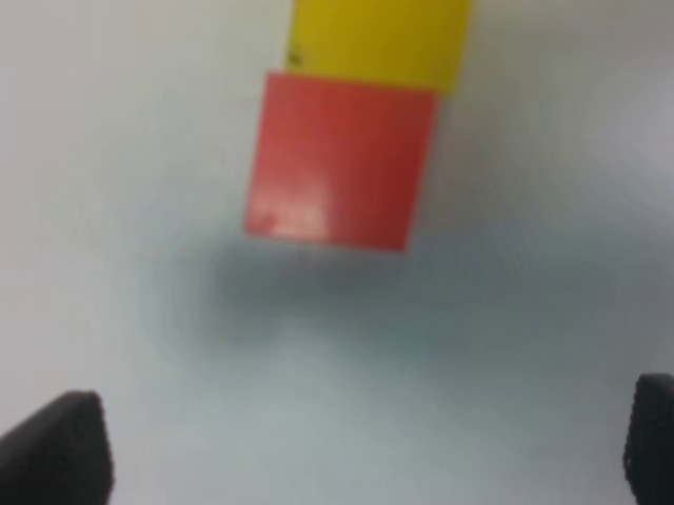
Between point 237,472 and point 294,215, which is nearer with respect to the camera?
point 294,215

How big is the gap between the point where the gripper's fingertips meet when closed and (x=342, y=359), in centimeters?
7.4

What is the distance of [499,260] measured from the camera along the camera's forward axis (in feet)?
0.614

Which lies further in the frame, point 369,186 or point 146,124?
point 146,124

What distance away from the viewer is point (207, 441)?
19.9 cm

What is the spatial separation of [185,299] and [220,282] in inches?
0.47

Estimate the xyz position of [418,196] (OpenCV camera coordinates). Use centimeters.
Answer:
(2.3, -1.7, 18.6)

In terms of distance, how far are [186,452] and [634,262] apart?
5.72 inches

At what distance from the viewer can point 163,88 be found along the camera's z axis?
0.185 meters

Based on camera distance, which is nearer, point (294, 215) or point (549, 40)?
point (294, 215)

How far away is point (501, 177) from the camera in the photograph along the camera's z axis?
184mm

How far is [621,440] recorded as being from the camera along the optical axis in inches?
7.63

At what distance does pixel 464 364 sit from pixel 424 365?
12 mm

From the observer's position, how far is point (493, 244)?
0.187m

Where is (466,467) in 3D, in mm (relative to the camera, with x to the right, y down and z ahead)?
(39, 65, 197)

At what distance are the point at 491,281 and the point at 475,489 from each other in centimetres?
6.5

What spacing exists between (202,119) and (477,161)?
80 millimetres

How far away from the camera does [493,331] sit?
0.190m

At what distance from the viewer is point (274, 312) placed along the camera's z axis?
0.193m

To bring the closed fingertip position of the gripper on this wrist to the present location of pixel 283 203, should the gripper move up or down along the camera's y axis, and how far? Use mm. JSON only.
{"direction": "up", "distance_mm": 42}

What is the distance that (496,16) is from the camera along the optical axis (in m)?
0.177

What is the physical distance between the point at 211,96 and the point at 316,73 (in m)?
0.050

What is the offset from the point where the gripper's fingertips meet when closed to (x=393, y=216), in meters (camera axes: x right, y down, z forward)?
(0.010, -0.039, 0.029)

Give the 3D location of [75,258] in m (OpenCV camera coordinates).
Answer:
(-0.079, 0.001, 0.193)

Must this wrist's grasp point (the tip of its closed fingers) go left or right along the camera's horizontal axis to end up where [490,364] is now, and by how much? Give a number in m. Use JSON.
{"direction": "right", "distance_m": 0.042}
